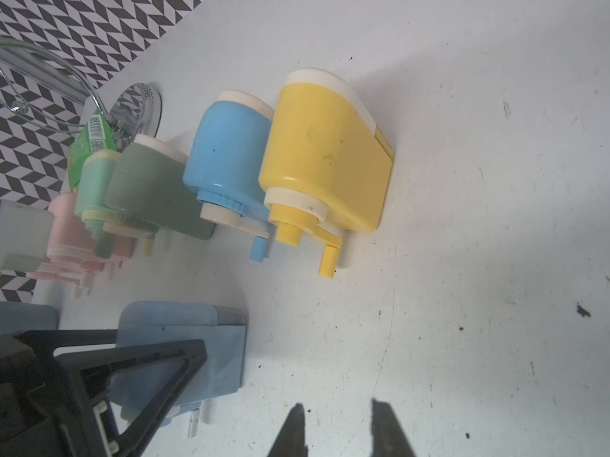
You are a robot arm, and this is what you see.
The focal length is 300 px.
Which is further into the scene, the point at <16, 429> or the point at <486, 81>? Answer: point at <486, 81>
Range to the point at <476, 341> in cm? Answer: 15.4
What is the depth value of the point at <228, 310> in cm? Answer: 25.0
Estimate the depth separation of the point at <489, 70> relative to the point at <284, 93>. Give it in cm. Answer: 2.5
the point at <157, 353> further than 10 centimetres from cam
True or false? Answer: true
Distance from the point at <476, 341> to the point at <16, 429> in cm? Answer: 21.9
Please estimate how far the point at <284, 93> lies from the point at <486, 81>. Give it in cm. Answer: 13.1
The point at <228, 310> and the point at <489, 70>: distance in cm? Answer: 25.0
